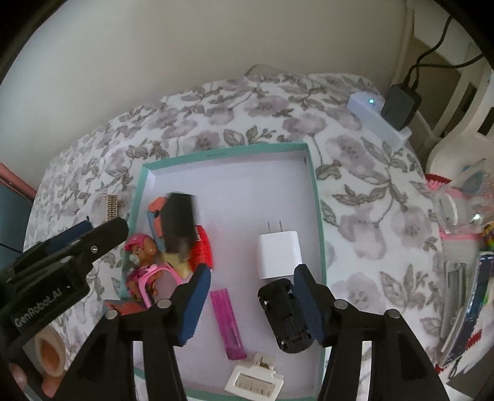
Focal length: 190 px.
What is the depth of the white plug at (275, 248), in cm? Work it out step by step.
Real size ≈ 4.0 cm
Edges: (257, 251), (299, 246)
Size in the image = √((299 - 257)² + (251 - 246)²) = 42 px
Depth = focal length × real size / size in the image = 190 × 4.0 / 42 = 18.1 cm
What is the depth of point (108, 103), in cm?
37.1
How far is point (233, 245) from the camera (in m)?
0.209
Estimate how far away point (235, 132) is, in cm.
27.2
